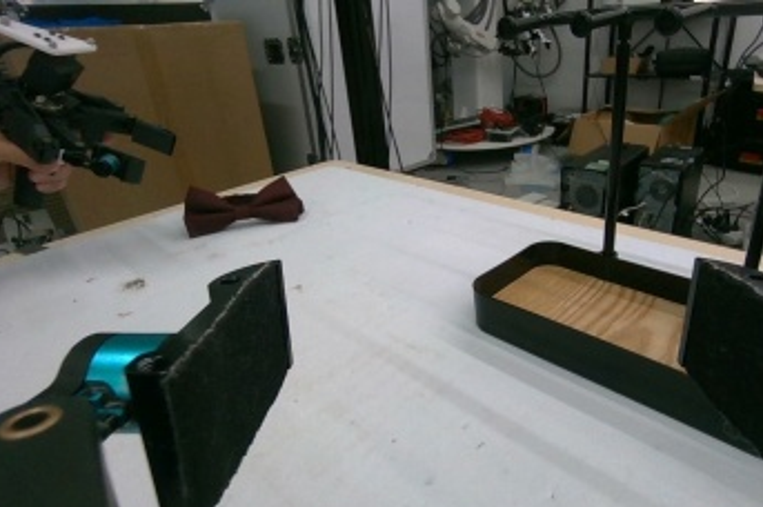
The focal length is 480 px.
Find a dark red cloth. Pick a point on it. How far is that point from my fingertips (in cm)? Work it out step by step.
Where the fingertips would meet: pixel (473, 302), depth ≈ 11.2 cm
Dark red cloth: pixel (274, 205), depth ≈ 53.7 cm
Forward = object depth - fingertip depth = 53.7 - 11.2 = 42.5 cm
Right of the fingertips ≈ -18.7 cm
Down from the fingertips ≈ -7.6 cm
Straight-line distance = √(forward² + right² + down²) = √(42.5² + (-18.7)² + (-7.6)²) = 47.0 cm
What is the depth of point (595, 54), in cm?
307.4
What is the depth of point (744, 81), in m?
2.24
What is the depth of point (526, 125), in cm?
307.9
